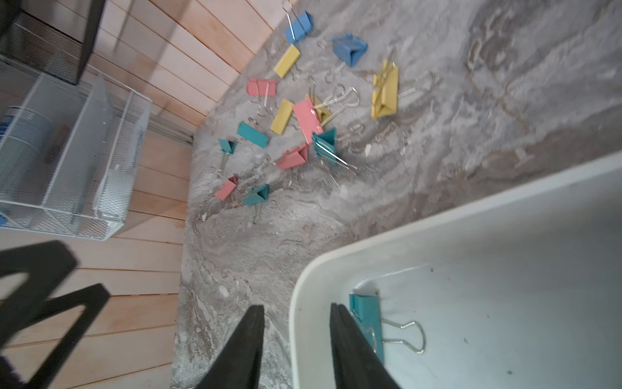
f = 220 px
Answer with one object name: which is closer to the gripper's fingertips, the white storage box @ (504, 272) or the pink clip @ (230, 185)?
The white storage box

The blue clip @ (348, 46) stays where it is. Does the teal clip @ (247, 131) need to be moved left or right to reach it?
Right

Which vertical direction in image space increases the gripper's clearance from the blue clip @ (348, 46)?
Down

If the robot picked up the blue clip @ (348, 46), which way would it have to carry it in the image to reach the teal clip @ (247, 131), down or up?
Down

camera-relative depth of the teal clip @ (247, 131) versus the white storage box @ (504, 272): closer or farther?
Farther

